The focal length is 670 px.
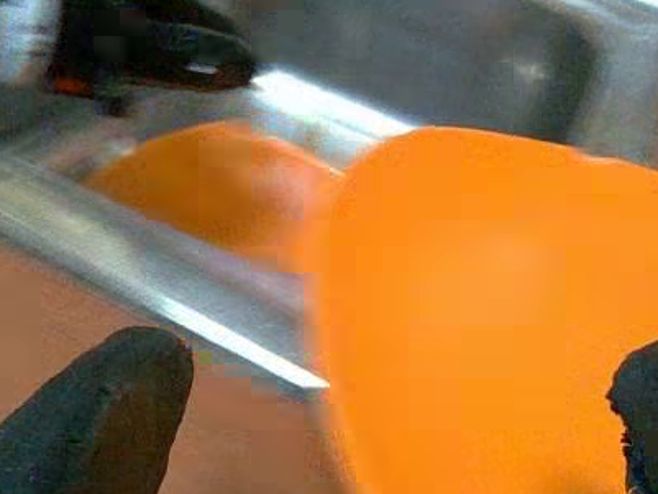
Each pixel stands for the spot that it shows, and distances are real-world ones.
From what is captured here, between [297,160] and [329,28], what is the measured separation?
12.7 cm

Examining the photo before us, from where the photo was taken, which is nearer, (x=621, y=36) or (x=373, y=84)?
(x=621, y=36)

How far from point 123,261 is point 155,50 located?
5.26 inches

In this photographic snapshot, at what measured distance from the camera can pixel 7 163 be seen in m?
0.219

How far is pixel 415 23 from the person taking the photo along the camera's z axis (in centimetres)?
52.5

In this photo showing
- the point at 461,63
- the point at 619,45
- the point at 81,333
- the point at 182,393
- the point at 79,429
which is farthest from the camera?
the point at 461,63

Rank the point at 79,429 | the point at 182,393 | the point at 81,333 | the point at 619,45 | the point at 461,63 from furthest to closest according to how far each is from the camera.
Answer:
the point at 461,63
the point at 619,45
the point at 81,333
the point at 182,393
the point at 79,429

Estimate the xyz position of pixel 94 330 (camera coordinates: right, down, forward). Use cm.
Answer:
(-6.2, 2.2, 17.7)

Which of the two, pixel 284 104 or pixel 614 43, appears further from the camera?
pixel 284 104

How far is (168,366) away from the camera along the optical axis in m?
0.094

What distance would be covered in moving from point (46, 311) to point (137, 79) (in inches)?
5.78

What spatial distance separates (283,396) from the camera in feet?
0.558

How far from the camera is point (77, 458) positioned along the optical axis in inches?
2.63

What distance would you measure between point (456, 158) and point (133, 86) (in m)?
0.155

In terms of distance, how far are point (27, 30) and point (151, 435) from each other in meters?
0.223

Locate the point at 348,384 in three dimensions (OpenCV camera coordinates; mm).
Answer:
(5, 33, 156)

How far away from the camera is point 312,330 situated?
162mm

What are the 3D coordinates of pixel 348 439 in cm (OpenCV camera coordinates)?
(0.4, 4.2, 14.3)

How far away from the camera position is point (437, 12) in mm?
512

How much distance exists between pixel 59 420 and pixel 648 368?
7.6cm

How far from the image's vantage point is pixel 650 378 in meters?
0.089

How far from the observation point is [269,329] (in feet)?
0.604
